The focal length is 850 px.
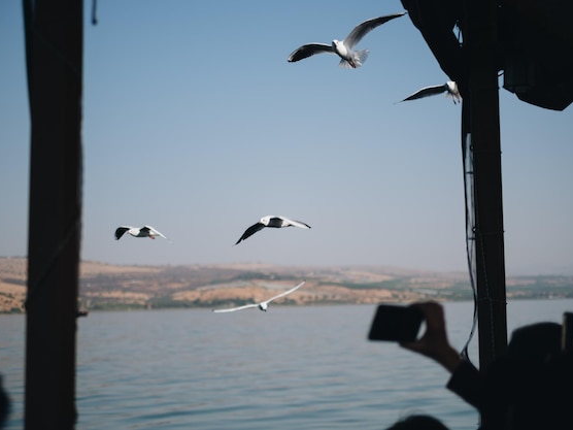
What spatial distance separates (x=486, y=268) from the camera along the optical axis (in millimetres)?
4153

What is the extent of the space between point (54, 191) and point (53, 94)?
9.2 inches

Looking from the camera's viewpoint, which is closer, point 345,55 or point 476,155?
point 476,155

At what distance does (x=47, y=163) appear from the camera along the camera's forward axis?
200 centimetres

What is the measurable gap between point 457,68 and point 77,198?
9.22 ft

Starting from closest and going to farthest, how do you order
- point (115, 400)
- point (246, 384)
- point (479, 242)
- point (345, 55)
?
1. point (479, 242)
2. point (345, 55)
3. point (115, 400)
4. point (246, 384)

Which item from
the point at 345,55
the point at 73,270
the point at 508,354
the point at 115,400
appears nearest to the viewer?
the point at 73,270

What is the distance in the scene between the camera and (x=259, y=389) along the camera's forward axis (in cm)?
1654

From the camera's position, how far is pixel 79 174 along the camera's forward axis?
2072 millimetres

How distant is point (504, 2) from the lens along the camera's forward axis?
426 cm

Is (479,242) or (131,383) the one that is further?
(131,383)

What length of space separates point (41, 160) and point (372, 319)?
2.99 ft

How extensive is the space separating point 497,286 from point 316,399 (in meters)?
10.5

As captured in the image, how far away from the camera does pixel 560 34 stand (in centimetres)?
453

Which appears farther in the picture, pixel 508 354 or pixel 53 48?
pixel 508 354

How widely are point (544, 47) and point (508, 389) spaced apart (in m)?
2.82

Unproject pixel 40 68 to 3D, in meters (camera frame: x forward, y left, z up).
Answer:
(2.03, 0.58, 0.35)

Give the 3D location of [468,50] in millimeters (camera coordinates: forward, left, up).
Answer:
(4309, -917, 831)

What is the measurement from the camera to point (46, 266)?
1970 millimetres

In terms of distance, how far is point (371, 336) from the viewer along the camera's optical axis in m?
2.17

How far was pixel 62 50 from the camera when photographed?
203cm

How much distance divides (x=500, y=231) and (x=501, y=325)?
465mm

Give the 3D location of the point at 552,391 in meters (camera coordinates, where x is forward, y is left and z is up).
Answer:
(2.07, -0.65, -0.43)
